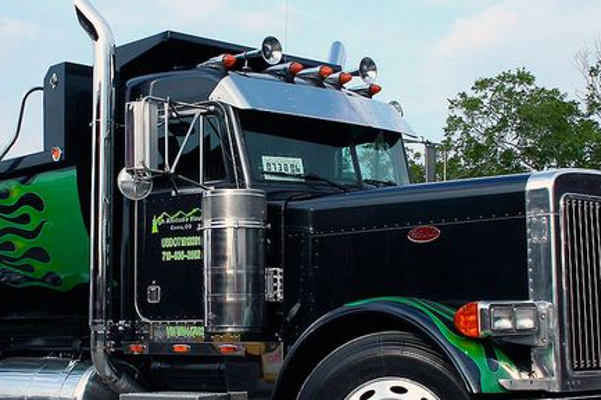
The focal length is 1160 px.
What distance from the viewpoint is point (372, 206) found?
7.26 metres

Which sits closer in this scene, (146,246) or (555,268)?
(555,268)

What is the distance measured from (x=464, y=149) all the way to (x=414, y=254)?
1107 centimetres

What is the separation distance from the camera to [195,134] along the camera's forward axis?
7.86 metres

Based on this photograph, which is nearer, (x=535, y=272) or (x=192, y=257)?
(x=535, y=272)

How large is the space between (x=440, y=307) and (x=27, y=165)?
13.5ft

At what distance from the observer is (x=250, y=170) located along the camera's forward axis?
768 centimetres

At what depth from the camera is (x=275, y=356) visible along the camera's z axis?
7495mm

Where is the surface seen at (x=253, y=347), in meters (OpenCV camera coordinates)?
(-0.30, 0.96, 7.49)

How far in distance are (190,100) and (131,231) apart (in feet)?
3.36

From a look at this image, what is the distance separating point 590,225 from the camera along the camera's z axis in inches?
267

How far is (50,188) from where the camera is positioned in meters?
9.07

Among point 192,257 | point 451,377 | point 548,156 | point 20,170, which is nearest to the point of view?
point 451,377

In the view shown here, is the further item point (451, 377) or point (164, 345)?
point (164, 345)

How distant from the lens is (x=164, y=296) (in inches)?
314

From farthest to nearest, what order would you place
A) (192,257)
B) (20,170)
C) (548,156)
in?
(548,156)
(20,170)
(192,257)

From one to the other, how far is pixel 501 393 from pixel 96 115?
3.66m

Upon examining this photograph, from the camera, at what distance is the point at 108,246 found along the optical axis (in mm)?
8234

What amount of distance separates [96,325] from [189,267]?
0.93 m

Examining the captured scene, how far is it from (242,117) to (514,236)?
212 centimetres

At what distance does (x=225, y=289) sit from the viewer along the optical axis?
24.0 feet

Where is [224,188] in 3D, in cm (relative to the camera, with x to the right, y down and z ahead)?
(-50, -8, 759)

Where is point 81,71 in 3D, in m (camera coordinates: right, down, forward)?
(-1.69, -0.99, 8.94)
